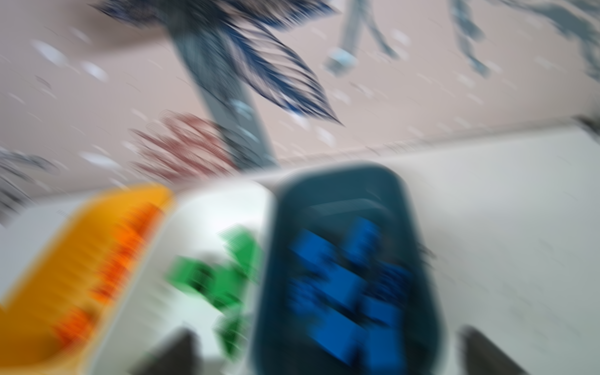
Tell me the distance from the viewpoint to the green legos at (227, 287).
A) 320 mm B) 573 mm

A

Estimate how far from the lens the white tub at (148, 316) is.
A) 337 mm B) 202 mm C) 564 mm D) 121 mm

A

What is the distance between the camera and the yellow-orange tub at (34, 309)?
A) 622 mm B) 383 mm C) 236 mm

B

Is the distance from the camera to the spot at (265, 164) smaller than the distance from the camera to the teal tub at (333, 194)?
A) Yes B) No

B

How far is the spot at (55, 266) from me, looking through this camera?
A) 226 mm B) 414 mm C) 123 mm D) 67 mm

B

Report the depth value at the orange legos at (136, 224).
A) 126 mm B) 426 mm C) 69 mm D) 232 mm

B

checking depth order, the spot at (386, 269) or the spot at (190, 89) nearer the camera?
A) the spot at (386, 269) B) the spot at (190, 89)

A

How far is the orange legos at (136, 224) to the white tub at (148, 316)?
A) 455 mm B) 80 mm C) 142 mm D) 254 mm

C

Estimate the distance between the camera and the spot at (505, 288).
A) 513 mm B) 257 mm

B

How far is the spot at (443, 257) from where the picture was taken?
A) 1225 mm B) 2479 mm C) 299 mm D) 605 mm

C

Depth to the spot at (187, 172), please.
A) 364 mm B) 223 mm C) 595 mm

C

